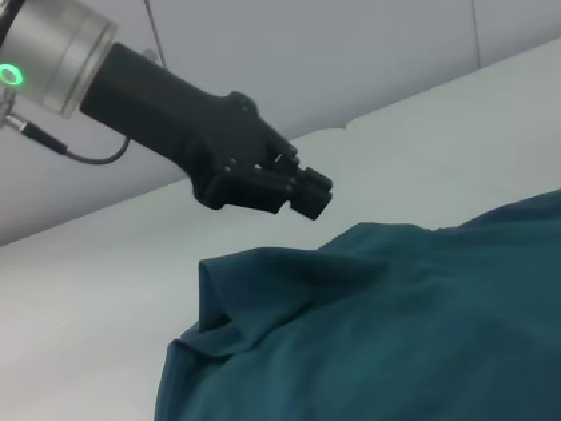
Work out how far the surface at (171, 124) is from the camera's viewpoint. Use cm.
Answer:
About 49.5 centimetres.
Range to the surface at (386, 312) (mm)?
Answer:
About 552 millimetres.
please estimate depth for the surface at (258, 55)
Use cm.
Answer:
About 90.1 centimetres.
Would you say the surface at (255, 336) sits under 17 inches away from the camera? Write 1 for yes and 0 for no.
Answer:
0
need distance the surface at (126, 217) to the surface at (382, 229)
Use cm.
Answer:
About 30.3 centimetres.
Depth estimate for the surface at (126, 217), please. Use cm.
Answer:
About 82.9 centimetres.
